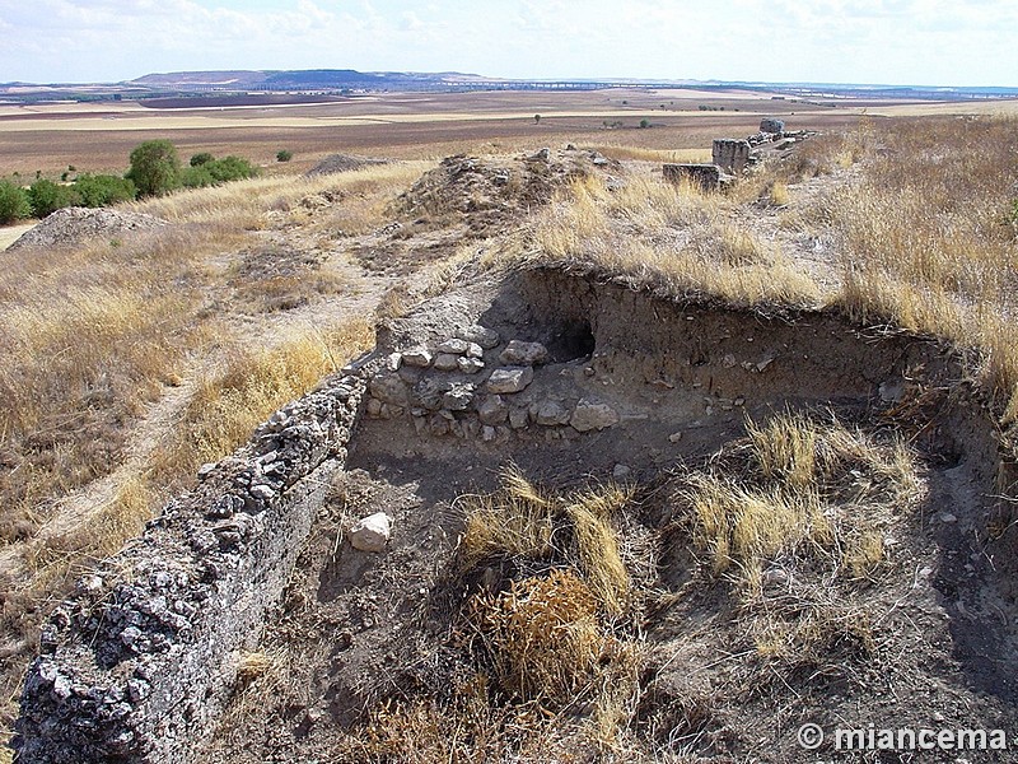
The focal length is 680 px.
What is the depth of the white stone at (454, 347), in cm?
639.5
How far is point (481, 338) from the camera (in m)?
6.570
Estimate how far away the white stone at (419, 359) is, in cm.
632.0
